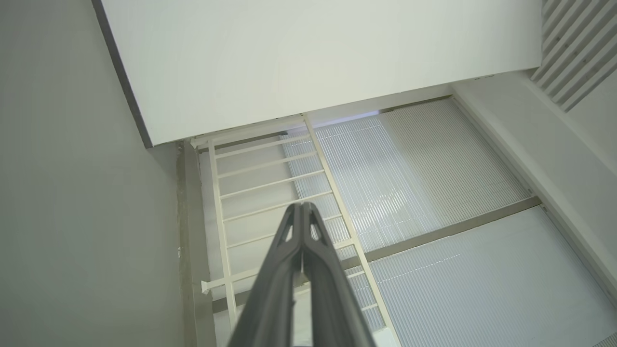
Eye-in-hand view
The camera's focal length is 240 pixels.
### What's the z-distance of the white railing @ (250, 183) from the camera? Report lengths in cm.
The white railing @ (250, 183) sits about 134.4 cm away.

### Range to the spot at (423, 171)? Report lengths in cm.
I'd estimate 142.0 cm.

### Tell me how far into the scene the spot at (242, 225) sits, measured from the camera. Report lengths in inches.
Roughly 48.4 in from the viewpoint.

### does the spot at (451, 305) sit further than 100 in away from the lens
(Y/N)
N

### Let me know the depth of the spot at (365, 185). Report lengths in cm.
About 139.0 cm.

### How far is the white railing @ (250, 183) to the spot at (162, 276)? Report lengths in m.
That's roughly 0.595 m.

